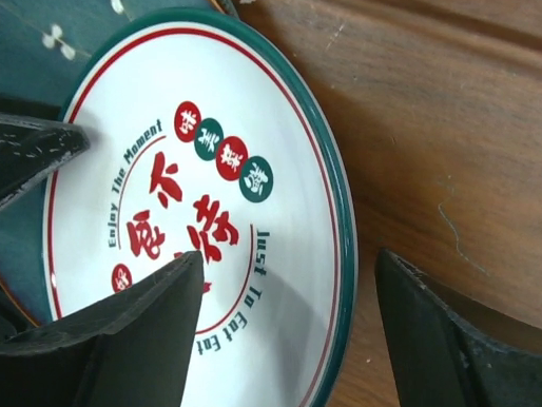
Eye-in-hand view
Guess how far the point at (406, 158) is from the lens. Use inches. About 8.1 inches.
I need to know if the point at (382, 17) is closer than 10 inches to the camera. Yes.
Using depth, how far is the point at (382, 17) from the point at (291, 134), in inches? About 3.8 inches.
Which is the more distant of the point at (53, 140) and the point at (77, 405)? The point at (53, 140).
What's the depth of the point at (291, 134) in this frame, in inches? About 5.8 inches.
